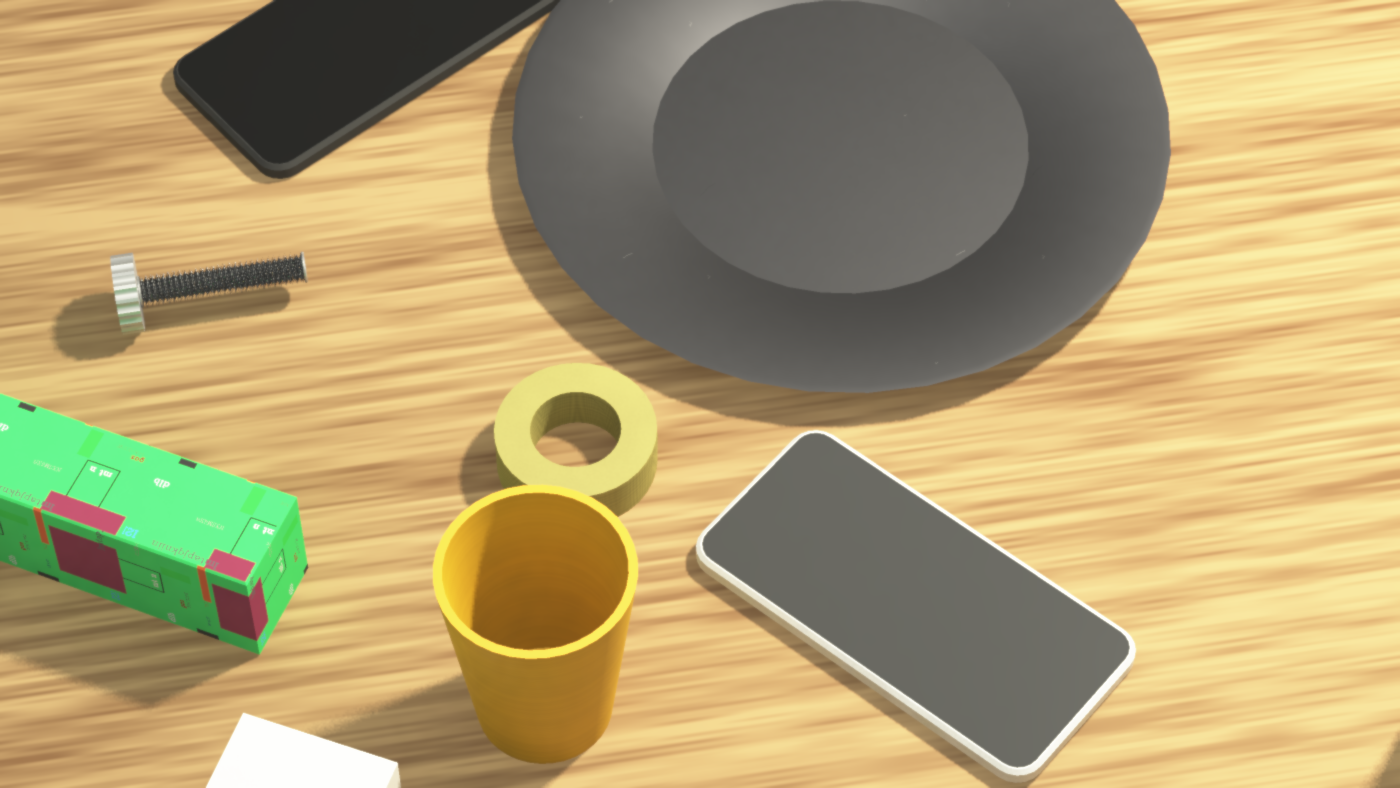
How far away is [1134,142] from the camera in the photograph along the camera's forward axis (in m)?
1.375

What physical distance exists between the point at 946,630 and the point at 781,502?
0.076m

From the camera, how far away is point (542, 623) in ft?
4.102

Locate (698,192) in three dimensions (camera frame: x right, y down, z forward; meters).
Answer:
(-0.001, -0.075, 1.373)

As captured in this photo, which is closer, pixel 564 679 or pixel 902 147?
pixel 564 679

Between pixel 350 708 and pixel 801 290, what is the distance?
0.232 meters

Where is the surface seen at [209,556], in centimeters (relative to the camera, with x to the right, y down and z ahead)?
(-16.3, 5.4, 123.2)

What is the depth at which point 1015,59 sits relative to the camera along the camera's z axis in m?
1.407

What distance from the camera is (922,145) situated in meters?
1.386

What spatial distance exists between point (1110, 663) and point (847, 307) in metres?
0.173

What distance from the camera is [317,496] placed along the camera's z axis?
1.301 m

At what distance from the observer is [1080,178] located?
4.491 feet

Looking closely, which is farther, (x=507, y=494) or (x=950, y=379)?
(x=950, y=379)

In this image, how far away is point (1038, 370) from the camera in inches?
52.42

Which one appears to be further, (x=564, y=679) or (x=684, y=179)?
(x=684, y=179)

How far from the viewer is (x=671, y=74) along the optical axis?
1.406 m
